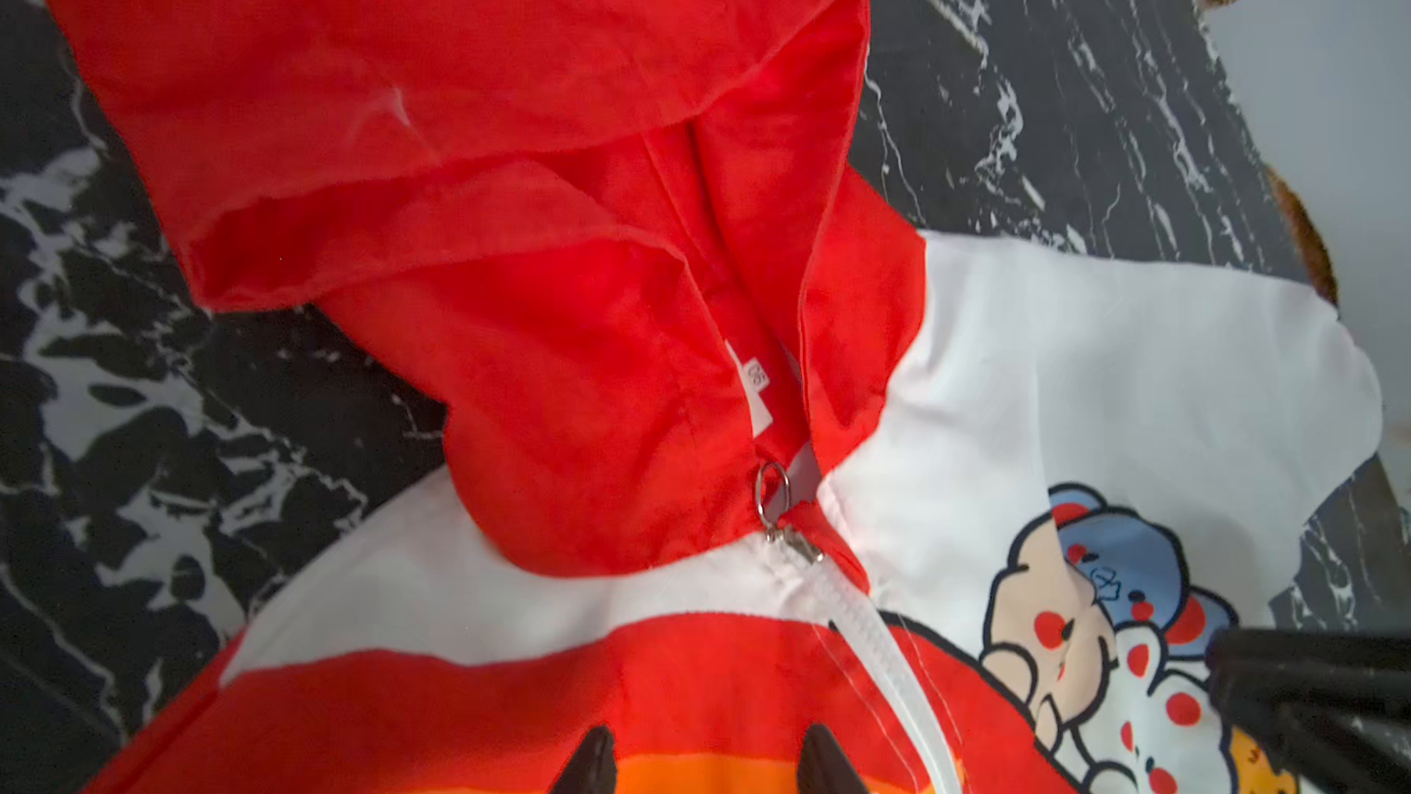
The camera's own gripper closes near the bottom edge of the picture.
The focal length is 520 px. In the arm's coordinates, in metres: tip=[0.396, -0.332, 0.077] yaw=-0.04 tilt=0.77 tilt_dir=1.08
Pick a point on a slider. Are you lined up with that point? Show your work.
Slider: pixel (795, 549)
Going straight down, the gripper lands at: (641, 697)
Error right in the picture ≈ 0.046 m
Error up in the picture ≈ 0.038 m
Picture right, in the arm's axes = (cos(yaw), sin(yaw)) = (cos(-0.04), sin(-0.04)) = (0.999, -0.040)
Picture up, in the arm's axes = (-sin(yaw), cos(yaw)) = (0.040, 0.999)
Move = error right × picture right + error up × picture up = 0.046 × (0.999, -0.040) + 0.038 × (0.040, 0.999) = (0.047, 0.036) m
Goal = tip + move = (0.396, -0.332) + (0.047, 0.036) = (0.443, -0.296) m
Distance to move = √(0.047² + 0.036²) = 0.059 m
Lined up (within 0.02 m)? 0.059 ≥ 0.02, so no
